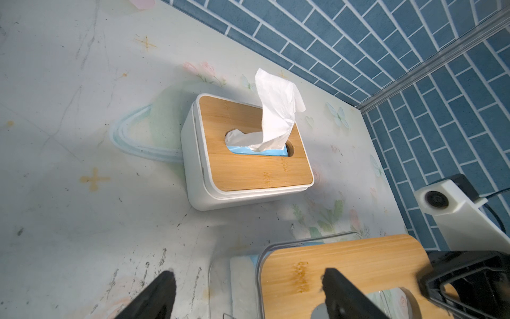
Q: By how much, and which way, is the white tissue box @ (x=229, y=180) off to the side of the gripper? [millimetres] A rough figure will do. Format: JSON Count left as positive.
A: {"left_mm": 22}
Q: What is the depth gap between the gripper fingertips and the white tissue box, along the approach direction only? [millimetres] A rough figure will do. Format: JSON
A: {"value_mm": 105}
